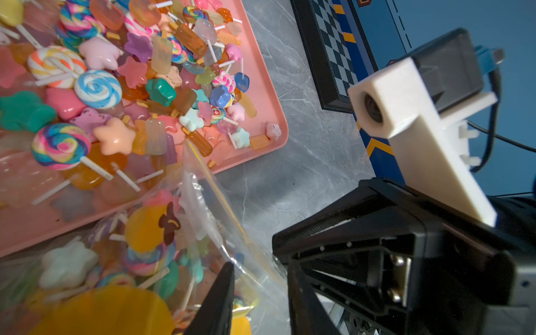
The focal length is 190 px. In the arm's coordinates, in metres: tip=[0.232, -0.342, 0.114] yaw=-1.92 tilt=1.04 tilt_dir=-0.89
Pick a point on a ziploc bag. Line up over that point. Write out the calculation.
Ziploc bag: at (125, 277)
Spot straight below the gripper: (191, 259)
Gap right in the image ~ -0.050 m
Gap up in the image ~ -0.004 m
Image right, in the arm's axes = (cos(yaw), sin(yaw)) = (cos(-1.92), sin(-1.92)) = (-0.342, -0.940)
Image up, in the arm's axes = (-sin(yaw), cos(yaw)) = (0.940, -0.342)
Move = gap right * image right + gap up * image up = -0.050 * (-0.342, -0.940) + (-0.004) * (0.940, -0.342) = (0.013, 0.048) m
Target = tip + move = (0.232, -0.342) + (0.013, 0.048) = (0.245, -0.294) m
Length of the move = sqrt(0.013**2 + 0.048**2) = 0.050 m
Lined up to begin with (within 0.02 m)? 0.050 >= 0.02, so no
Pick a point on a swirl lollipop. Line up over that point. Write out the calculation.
Swirl lollipop: at (97, 87)
Spot straight below the gripper: (191, 259)
Gap right in the image ~ -0.088 m
Gap up in the image ~ 0.110 m
Image right, in the arm's axes = (cos(yaw), sin(yaw)) = (cos(-1.92), sin(-1.92)) = (-0.342, -0.940)
Image up, in the arm's axes = (-sin(yaw), cos(yaw)) = (0.940, -0.342)
Move = gap right * image right + gap up * image up = -0.088 * (-0.342, -0.940) + 0.110 * (0.940, -0.342) = (0.133, 0.045) m
Target = tip + move = (0.232, -0.342) + (0.133, 0.045) = (0.365, -0.297) m
Length of the move = sqrt(0.133**2 + 0.045**2) = 0.140 m
Lined up to begin with (within 0.02 m)? 0.140 >= 0.02, so no
